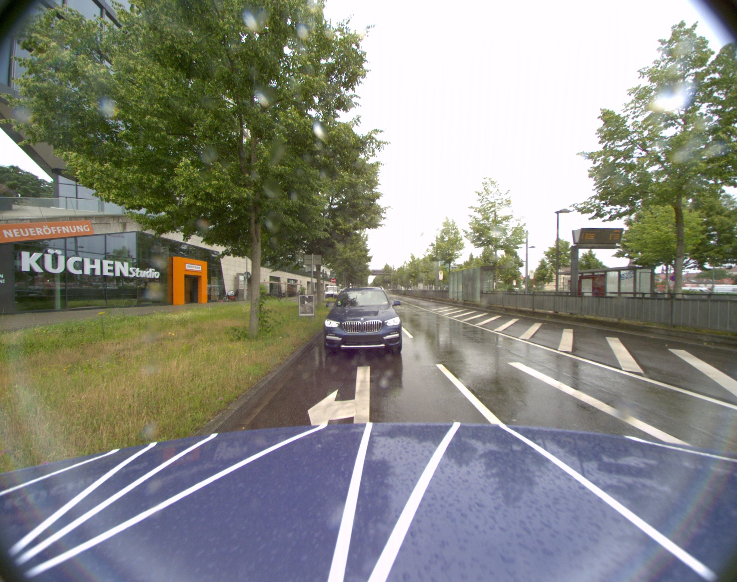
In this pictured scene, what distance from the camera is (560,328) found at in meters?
9.94

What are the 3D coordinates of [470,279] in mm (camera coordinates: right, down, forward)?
(8043, -1178, 20790)

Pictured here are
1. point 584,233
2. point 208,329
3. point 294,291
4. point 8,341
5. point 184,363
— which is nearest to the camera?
point 184,363

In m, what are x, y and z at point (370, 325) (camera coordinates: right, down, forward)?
(0.01, 0.69, 5.63)

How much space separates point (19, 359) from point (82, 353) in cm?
82

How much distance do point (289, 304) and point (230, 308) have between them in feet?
17.4

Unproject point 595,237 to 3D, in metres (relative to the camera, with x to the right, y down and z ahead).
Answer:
(8.79, -2.20, 10.09)

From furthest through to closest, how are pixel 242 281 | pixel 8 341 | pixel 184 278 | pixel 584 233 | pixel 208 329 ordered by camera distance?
pixel 242 281
pixel 184 278
pixel 584 233
pixel 208 329
pixel 8 341

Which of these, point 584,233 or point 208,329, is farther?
point 584,233

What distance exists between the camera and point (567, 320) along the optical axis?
10.4 meters

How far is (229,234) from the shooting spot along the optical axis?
674 cm

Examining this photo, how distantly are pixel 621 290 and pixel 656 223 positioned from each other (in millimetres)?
5548

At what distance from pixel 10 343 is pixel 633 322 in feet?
53.8

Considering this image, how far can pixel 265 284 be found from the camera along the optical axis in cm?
4092

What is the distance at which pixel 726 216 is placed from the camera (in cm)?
2429

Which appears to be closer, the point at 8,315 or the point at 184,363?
the point at 184,363

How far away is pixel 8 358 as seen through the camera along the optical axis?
5074 millimetres

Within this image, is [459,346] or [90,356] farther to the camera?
[459,346]

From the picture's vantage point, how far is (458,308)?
20.7 meters

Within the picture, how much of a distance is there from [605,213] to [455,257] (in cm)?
1659

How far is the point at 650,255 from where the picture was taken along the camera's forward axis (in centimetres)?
1739

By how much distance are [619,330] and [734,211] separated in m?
25.7

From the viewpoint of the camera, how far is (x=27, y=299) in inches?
678
